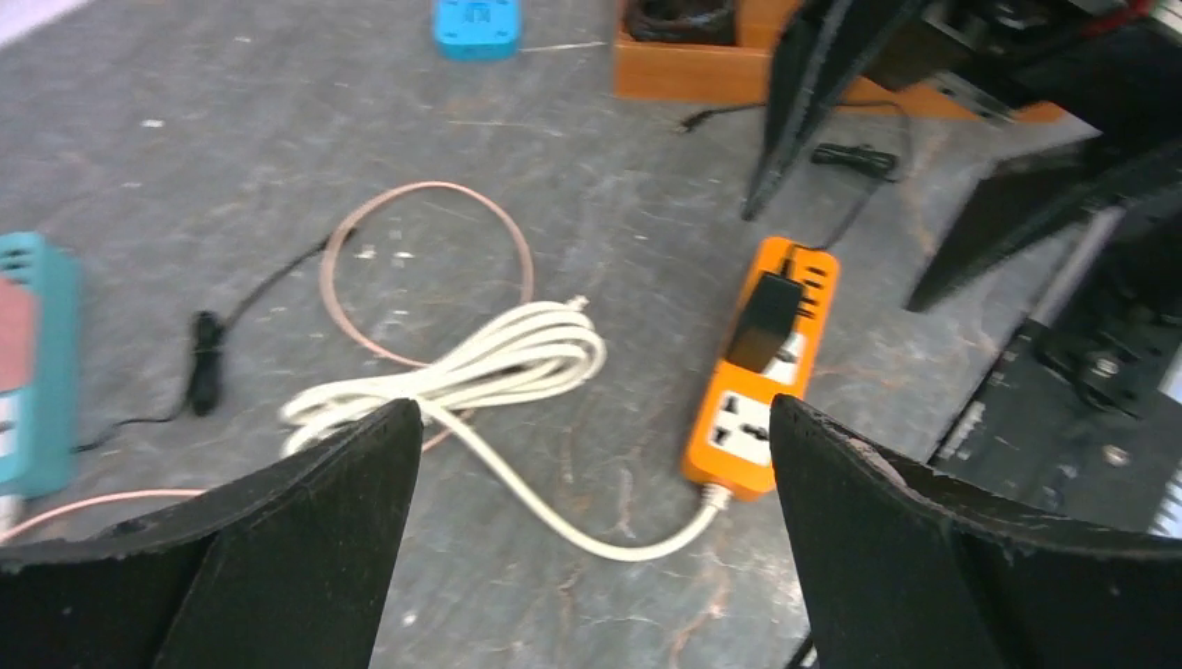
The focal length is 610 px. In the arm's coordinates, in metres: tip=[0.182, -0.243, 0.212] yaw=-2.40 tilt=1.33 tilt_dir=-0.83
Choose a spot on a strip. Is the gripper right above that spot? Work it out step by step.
Strip: pixel (739, 418)
Where the gripper would land: (584, 530)
Gap right in the image ≈ 0.084 m
Gap up in the image ≈ 0.055 m
Image right, in the arm's axes = (cos(yaw), sin(yaw)) = (cos(-2.40), sin(-2.40)) = (-0.737, -0.675)
Image up, in the arm's axes = (-sin(yaw), cos(yaw)) = (0.675, -0.737)
Move = gap right × image right + gap up × image up = 0.084 × (-0.737, -0.675) + 0.055 × (0.675, -0.737) = (-0.025, -0.097) m
Target = tip + move = (0.182, -0.243) + (-0.025, -0.097) = (0.157, -0.340) m
Length of the move = √((-0.025)² + (-0.097)²) = 0.100 m
Lined up (within 0.02 m)? 0.100 ≥ 0.02, so no
